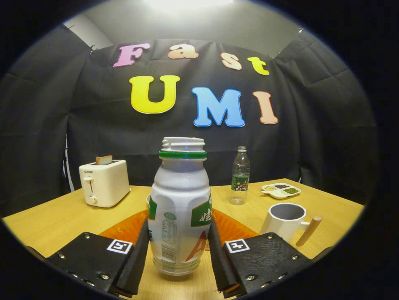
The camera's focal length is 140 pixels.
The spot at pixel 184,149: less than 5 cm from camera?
nope
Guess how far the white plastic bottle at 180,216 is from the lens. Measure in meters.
0.089
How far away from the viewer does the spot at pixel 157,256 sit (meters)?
0.093
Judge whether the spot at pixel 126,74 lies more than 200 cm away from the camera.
nope
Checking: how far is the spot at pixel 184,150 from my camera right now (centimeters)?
10.1
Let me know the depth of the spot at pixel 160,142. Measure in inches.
29.5
